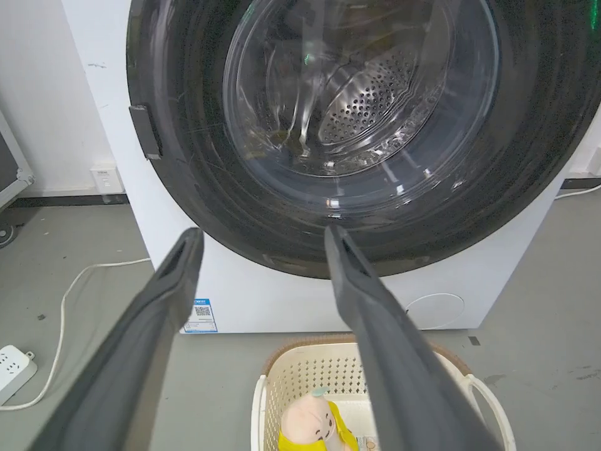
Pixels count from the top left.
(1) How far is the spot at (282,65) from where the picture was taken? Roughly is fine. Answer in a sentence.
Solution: The range from the camera to the spot at (282,65) is 36 centimetres.
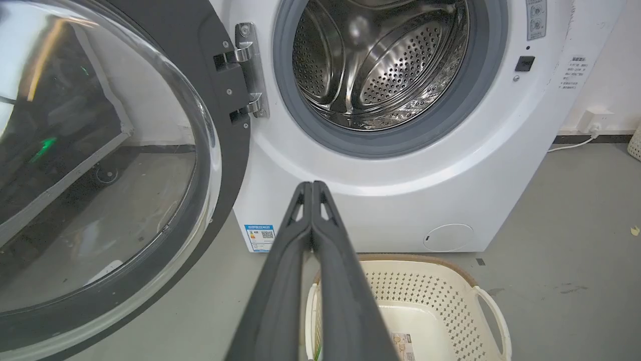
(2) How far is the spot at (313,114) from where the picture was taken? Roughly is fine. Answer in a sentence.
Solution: The range from the camera to the spot at (313,114) is 43 centimetres.
